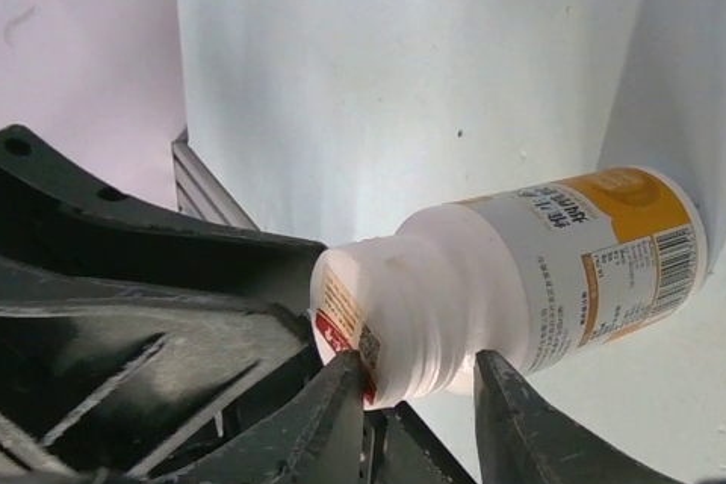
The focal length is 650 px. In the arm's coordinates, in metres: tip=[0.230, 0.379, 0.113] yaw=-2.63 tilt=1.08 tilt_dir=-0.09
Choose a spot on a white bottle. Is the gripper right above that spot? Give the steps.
White bottle: pixel (531, 273)
Where the gripper would land: (685, 281)
Offset right in the picture ≈ 0.005 m (measured parallel to the ground, though from here the point appears left of the landing spot)
Offset up in the picture ≈ 0.018 m
Picture right, in the arm's axes = (cos(yaw), sin(yaw)) = (cos(-2.63), sin(-2.63)) = (-0.872, -0.490)
Picture up, in the arm's axes = (-sin(yaw), cos(yaw)) = (0.490, -0.872)
Move = offset right × picture right + offset up × picture up = 0.005 × (-0.872, -0.490) + 0.018 × (0.490, -0.872) = (0.004, -0.018) m
Target = tip + move = (0.230, 0.379) + (0.004, -0.018) = (0.234, 0.361) m
Length of the move = √(0.004² + (-0.018)²) = 0.018 m
Lined up (within 0.02 m)? 0.018 < 0.02, so yes
